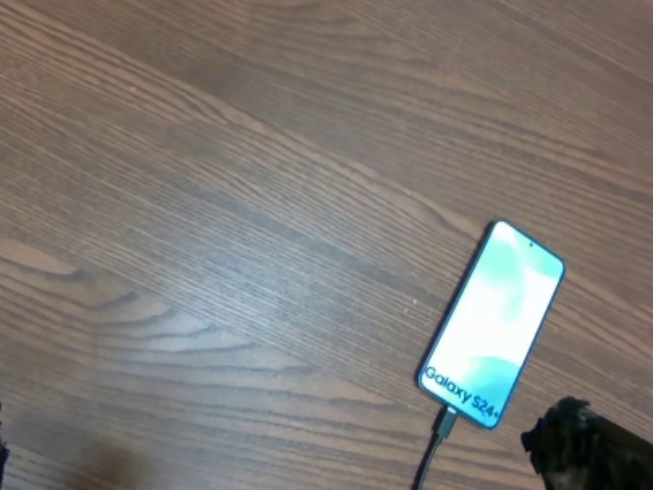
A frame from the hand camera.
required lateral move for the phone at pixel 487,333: Right.
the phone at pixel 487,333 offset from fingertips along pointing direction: 274 mm.
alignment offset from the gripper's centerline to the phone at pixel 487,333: 186 mm to the right, 174 mm down.
